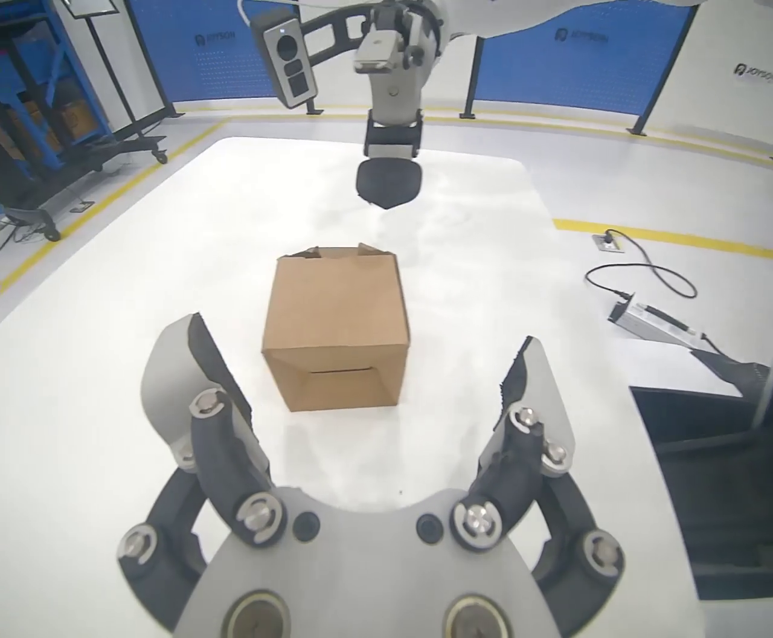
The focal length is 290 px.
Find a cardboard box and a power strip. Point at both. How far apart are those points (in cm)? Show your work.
Cardboard box: pixel (336, 338), depth ~ 15.8 cm
Power strip: pixel (650, 324), depth ~ 93.2 cm
Gap in the image plane ~ 97.6 cm
Depth gap = 93.2 - 15.8 = 77.4 cm
Total distance = sqrt(gap in the image plane**2 + depth gap**2) = sqrt(97.6**2 + 77.4**2) = 124.6 cm
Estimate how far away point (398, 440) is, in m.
0.20
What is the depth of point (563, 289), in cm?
30.6
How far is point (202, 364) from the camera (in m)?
0.08
